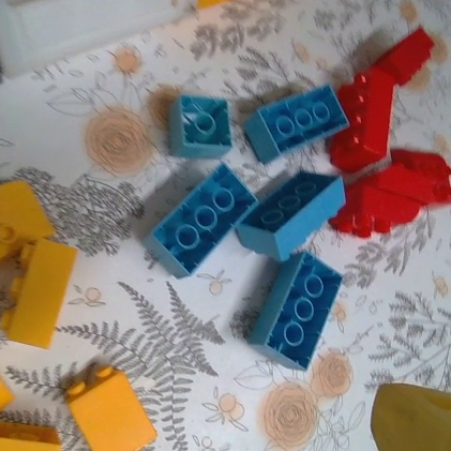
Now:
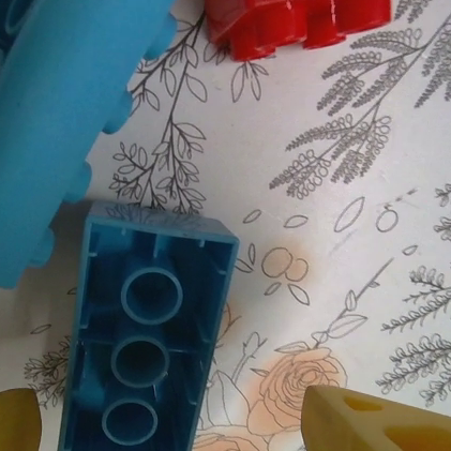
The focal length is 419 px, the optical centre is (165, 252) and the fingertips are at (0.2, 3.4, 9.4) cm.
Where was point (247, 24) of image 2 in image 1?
[350, 219]
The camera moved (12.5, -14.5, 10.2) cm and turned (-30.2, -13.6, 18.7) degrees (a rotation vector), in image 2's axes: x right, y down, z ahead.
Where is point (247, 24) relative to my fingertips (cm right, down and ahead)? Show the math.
Same point in image 1: (350, 219)
Lens distortion: small
With the camera's turn undone = (350, 219) rotated by (30.2, 13.6, -18.7) degrees = (488, -185)
Shift in x = 488 - 247 = 241 px
Pixels from centre = 488 - 165 = 323 px
Depth = (focal length × move right - pixels from centre × move ahead) / shift = (419 × 12.5 - 323 × 10.2) / 241 = (5237.5 - 3294.6) / 241 = 1942.9 / 241 = 8.1 cm
Right of the camera = (x - centre x) × depth / focal length = (247 - 165) × 8.1 / 419 = 1.6 cm
Down from the camera = (y - centre y) × depth / focal length = (24 - 252) × 8.1 / 419 = -4.4 cm
Offset = (right, down, depth) - fingertips = (1.6, -4.4, 8.1) - (0.2, 3.4, 9.4) = (1.4, -7.8, -1.3) cm
Would closing now pinch that exact spot? no
